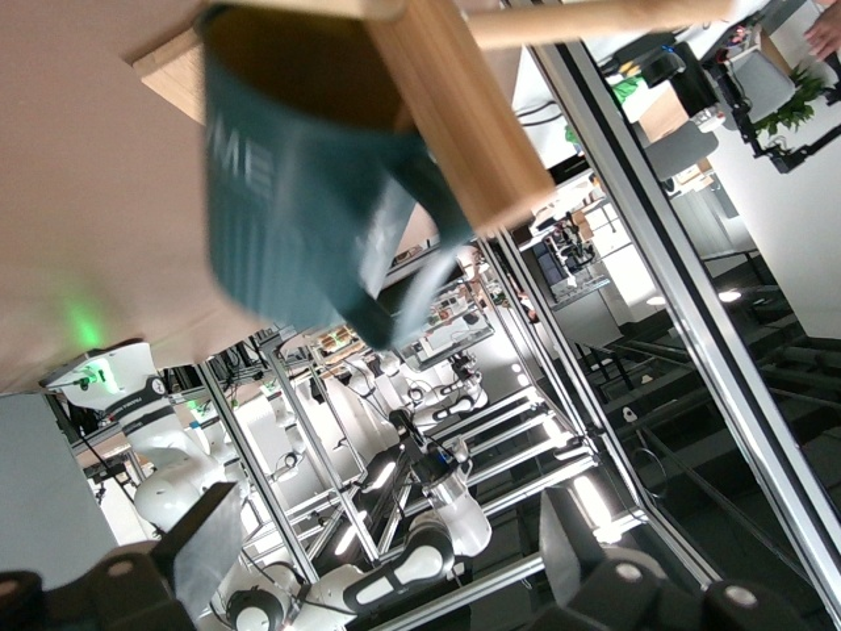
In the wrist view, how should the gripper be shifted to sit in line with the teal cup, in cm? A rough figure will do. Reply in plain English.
To face the teal cup head-on, the hand should translate 2 centimeters to the left and 10 centimeters up.
